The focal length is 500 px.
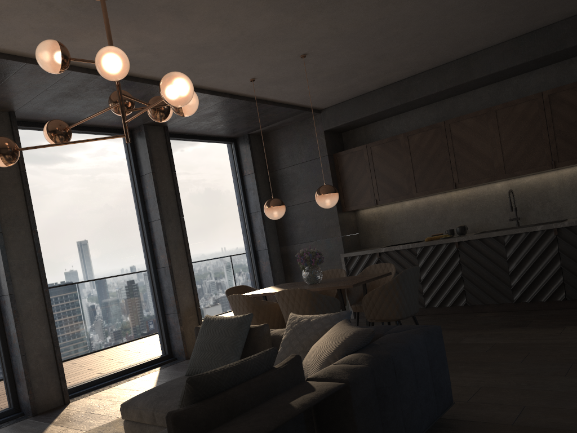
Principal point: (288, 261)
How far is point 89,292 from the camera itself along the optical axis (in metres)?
5.73

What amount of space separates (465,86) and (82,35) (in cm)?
441

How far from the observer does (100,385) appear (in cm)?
558

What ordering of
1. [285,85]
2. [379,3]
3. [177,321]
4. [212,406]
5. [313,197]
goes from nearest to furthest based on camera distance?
1. [212,406]
2. [379,3]
3. [285,85]
4. [177,321]
5. [313,197]

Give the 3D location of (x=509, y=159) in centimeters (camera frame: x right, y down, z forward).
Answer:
(260, -120, 585)

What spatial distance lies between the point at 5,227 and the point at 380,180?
4.61 meters

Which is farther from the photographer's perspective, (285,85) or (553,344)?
(285,85)

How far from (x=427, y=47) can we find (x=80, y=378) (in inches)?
206

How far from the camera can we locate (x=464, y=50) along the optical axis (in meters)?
5.66

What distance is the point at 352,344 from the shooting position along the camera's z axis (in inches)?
107

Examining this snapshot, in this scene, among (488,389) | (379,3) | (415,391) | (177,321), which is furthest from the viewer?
(177,321)

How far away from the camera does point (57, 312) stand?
5.42 meters

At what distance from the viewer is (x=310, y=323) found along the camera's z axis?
130 inches

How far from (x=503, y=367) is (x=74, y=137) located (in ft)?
16.8

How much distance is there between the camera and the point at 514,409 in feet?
9.96

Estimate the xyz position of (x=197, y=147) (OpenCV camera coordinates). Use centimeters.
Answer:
(-133, -166, 725)

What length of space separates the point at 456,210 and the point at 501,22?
238cm

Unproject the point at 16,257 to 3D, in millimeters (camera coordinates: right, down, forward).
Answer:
(-2677, -41, 4889)

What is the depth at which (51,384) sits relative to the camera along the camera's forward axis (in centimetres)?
502

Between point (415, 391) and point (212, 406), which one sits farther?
point (415, 391)

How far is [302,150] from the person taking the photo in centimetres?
749

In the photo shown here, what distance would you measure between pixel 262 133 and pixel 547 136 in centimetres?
407
